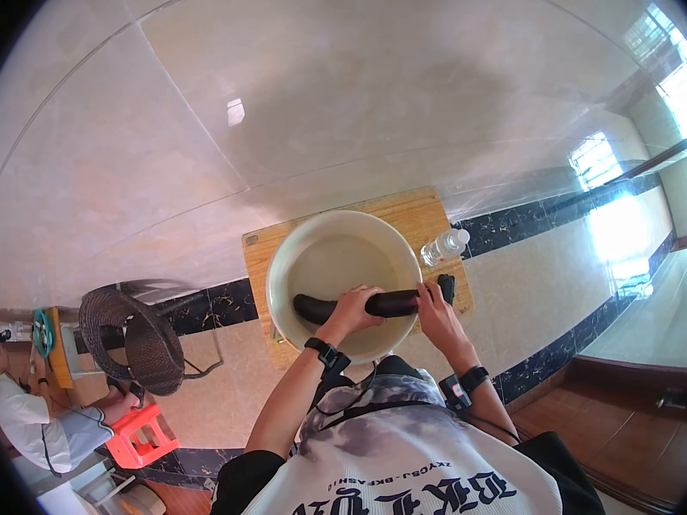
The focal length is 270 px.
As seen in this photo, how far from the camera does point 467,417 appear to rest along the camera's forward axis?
0.37 m

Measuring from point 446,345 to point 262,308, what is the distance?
19.51 inches

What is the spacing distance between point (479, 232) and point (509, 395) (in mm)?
1228

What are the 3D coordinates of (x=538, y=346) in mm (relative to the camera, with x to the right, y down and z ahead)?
(1432, 673, 1489)

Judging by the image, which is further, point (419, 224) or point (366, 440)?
point (419, 224)

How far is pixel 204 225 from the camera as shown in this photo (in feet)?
1.96

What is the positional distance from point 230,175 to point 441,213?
612 millimetres

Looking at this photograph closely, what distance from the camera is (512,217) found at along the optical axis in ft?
5.47

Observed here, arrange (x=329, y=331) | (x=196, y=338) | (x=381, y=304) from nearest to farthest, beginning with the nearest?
1. (x=329, y=331)
2. (x=381, y=304)
3. (x=196, y=338)

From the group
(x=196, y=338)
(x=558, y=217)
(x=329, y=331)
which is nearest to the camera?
(x=329, y=331)

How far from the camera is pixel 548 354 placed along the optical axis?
4.866 feet

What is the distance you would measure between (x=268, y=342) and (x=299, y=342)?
166 millimetres

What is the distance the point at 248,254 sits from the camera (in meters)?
0.73

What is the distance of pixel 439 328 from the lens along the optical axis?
470 mm

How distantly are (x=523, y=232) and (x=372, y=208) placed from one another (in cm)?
154.6

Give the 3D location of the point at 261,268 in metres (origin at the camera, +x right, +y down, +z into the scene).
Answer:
(-0.232, 0.030, 0.724)

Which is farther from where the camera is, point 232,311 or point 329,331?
point 232,311

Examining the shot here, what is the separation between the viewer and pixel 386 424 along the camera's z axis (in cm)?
33.8

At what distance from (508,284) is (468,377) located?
144.8cm

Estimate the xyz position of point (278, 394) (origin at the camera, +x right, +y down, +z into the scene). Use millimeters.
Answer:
(-114, 232, 398)

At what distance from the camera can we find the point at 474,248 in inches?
61.87

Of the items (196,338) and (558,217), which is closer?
(196,338)

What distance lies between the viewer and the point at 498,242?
1583mm
